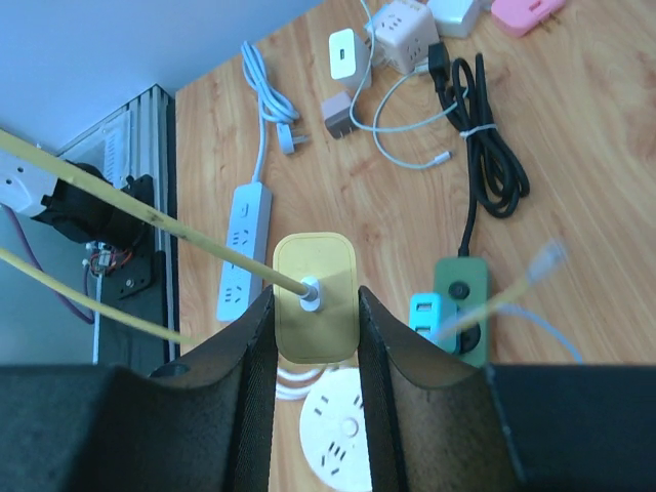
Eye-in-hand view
(1) Pushing the green power strip at pixel (461, 277) in a straight line until it touches the white plug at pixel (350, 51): which way does the green power strip at pixel (461, 277) travel in the camera's view, left or right?
Solution: left
(2) If the items were listed from top to bottom as they appear in the image, would the green power strip at pixel (461, 277) come after the white plug?
Solution: yes
(3) Which sits closer to the frame's left border: the green power strip at pixel (461, 277) or the white plug?
Solution: the white plug
